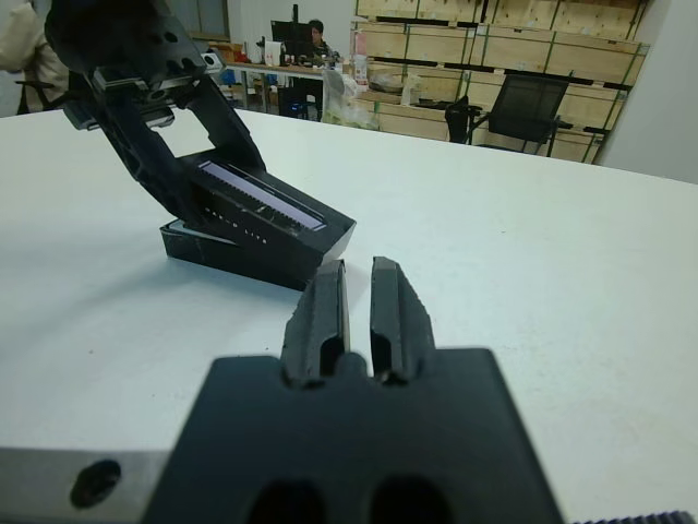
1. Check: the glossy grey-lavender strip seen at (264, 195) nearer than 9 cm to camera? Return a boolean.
False
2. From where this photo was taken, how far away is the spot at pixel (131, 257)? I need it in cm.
22.8 cm
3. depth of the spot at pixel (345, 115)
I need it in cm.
275.4 cm
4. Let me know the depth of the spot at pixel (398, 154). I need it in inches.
21.4 in
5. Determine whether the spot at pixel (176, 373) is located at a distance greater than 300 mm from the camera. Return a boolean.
False
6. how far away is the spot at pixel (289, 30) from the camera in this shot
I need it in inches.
116.6 in
